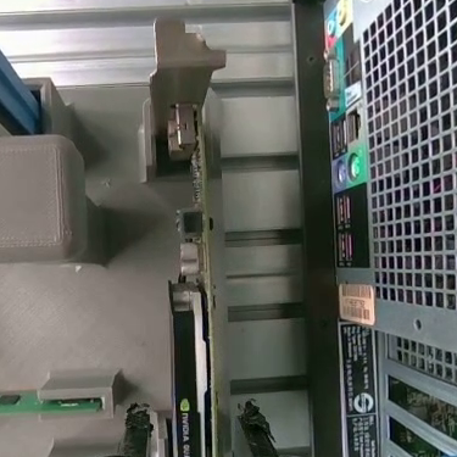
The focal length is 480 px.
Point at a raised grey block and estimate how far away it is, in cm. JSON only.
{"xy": [18, 196], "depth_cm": 10.9}
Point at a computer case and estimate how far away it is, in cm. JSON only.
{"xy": [440, 168], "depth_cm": 15.2}
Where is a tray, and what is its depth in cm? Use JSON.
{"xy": [113, 302], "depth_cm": 25.1}
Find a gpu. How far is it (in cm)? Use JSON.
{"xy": [190, 343], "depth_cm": 17.6}
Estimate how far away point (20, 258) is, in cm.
11.2
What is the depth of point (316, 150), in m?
0.238
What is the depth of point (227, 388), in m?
0.256
